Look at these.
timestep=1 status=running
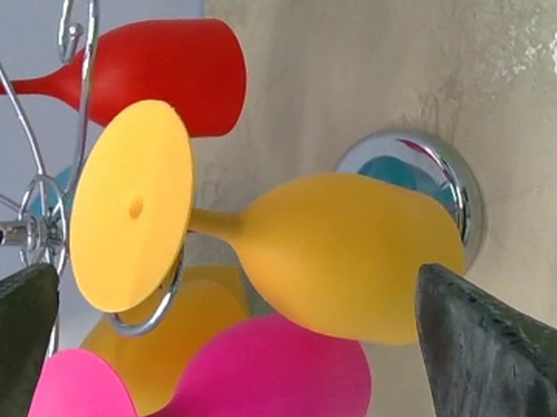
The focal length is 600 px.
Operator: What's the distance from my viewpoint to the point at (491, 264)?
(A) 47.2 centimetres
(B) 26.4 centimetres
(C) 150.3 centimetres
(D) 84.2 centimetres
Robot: A
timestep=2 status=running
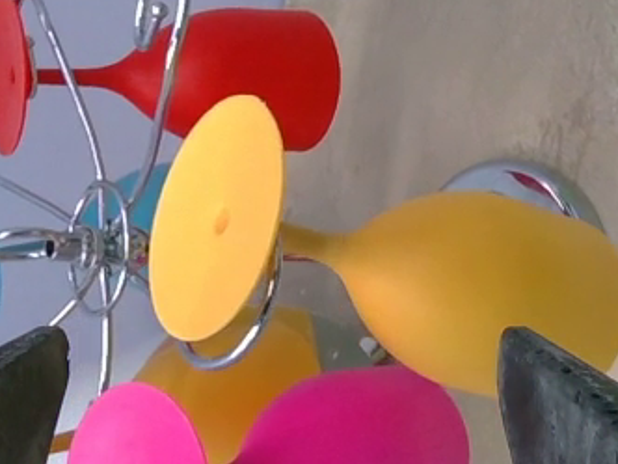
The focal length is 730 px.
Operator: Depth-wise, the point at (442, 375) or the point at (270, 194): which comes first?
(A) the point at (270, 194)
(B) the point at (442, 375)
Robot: A
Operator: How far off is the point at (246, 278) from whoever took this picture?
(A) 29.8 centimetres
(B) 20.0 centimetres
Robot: B
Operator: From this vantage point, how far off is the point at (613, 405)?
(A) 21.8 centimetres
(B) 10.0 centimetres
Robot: B
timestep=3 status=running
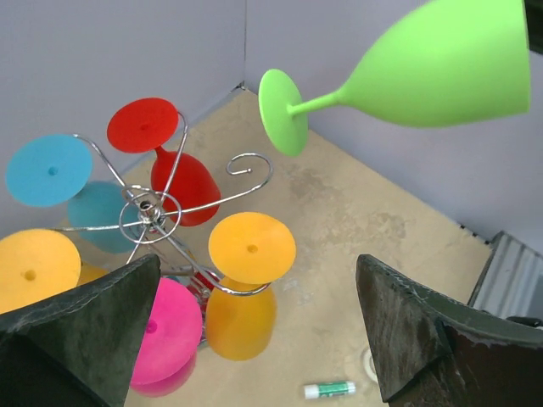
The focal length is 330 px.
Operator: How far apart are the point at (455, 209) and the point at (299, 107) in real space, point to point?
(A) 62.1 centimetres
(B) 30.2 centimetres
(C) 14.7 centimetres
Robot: A
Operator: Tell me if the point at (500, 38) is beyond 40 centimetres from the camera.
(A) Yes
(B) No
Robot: B
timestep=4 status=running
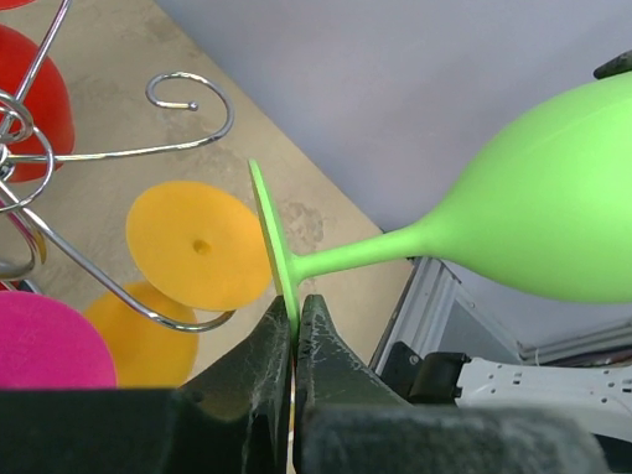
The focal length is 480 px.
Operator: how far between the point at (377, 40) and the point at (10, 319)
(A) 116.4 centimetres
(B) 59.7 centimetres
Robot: B
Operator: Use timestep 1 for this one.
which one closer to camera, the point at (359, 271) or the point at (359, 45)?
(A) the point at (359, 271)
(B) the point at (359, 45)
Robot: A
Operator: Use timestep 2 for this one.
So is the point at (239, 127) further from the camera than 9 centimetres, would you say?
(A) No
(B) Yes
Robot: B
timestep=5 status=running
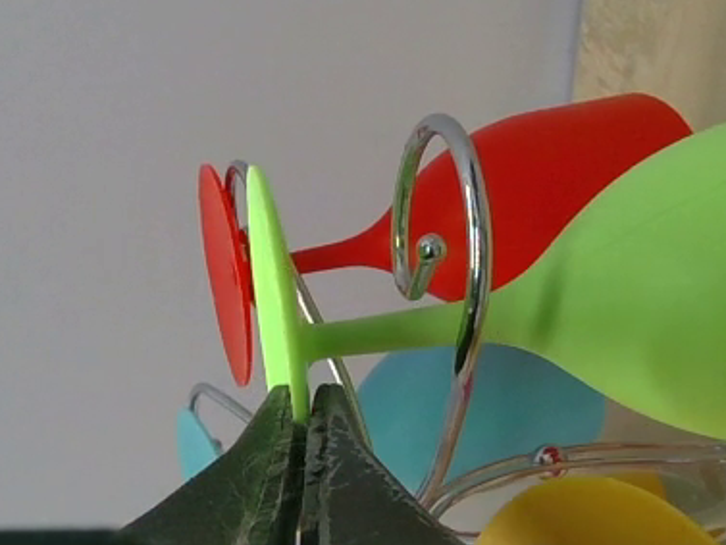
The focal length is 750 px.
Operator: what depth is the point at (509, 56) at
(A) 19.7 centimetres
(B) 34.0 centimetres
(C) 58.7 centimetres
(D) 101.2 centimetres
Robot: C
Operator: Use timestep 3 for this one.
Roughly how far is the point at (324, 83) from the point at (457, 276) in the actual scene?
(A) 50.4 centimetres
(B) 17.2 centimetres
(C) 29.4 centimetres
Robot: A
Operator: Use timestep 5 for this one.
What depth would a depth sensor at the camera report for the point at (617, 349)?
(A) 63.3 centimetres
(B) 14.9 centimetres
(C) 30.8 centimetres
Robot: B
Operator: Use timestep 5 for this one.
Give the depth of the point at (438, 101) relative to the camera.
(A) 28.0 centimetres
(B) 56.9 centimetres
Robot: B
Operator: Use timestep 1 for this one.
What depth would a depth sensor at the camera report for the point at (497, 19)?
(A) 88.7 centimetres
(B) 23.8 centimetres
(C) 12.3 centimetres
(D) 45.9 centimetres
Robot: D
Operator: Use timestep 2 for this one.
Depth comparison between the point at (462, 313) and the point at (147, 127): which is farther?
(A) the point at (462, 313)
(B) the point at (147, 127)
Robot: B
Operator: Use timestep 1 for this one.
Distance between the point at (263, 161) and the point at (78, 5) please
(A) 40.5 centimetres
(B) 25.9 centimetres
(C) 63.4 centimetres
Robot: B
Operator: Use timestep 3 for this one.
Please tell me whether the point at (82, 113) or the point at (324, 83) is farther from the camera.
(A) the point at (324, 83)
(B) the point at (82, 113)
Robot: A
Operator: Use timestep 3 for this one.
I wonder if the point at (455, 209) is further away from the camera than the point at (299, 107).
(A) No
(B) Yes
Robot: B
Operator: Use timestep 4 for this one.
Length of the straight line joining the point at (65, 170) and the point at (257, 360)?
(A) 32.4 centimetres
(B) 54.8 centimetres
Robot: B
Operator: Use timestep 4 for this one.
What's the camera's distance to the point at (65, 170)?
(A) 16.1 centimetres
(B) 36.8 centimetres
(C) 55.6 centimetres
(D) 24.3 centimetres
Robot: C
